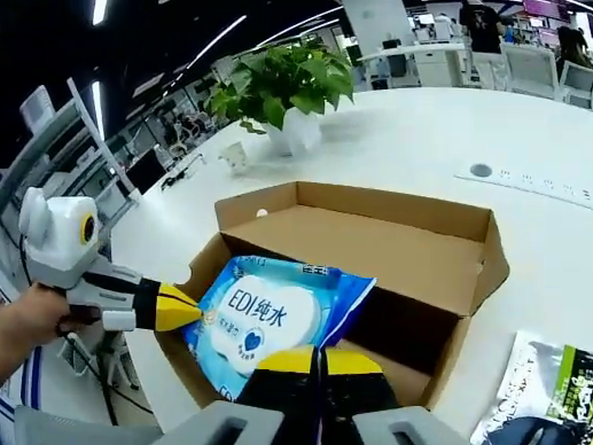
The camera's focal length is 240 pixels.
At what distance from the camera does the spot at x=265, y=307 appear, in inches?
6.4 inches
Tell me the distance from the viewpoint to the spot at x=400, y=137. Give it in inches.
19.4 inches
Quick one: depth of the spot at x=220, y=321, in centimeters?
18.1 centimeters
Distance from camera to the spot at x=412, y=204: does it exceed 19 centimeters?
yes
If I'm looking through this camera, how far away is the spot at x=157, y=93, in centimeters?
485.7 centimeters
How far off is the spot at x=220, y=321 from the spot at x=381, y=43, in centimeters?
560.5 centimeters
